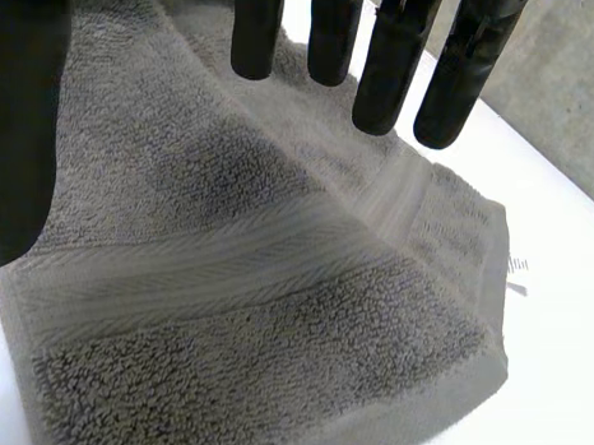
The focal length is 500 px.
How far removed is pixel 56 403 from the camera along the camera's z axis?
0.483 ft

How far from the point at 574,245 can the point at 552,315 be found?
0.155 metres

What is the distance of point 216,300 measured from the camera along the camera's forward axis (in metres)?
0.197

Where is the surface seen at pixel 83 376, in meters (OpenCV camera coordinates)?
(-0.068, 0.049, 0.155)

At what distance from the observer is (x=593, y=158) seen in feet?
2.016

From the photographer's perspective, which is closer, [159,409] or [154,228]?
[159,409]

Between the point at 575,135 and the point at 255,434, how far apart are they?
0.592 m

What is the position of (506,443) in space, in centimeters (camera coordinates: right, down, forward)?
(9.2, 9.8, 23.2)

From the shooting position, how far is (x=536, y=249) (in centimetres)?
41.1

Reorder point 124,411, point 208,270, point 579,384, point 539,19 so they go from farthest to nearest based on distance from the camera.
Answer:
point 539,19 > point 579,384 > point 208,270 > point 124,411

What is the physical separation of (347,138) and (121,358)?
0.231 m

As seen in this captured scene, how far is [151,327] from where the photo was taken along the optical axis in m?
0.176

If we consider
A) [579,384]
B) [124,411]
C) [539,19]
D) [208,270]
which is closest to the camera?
[124,411]

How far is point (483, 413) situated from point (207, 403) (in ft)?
0.442

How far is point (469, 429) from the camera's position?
0.224 m

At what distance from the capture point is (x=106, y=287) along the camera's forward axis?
0.178 m

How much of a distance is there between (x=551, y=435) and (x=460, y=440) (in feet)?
0.215

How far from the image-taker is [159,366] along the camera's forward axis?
0.169 meters

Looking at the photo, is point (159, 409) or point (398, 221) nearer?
point (159, 409)

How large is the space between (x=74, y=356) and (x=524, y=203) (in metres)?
0.432

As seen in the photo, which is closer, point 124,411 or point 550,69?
point 124,411

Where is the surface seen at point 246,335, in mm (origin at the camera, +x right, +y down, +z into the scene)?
(-20, 44, 193)

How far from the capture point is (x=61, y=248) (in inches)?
7.17
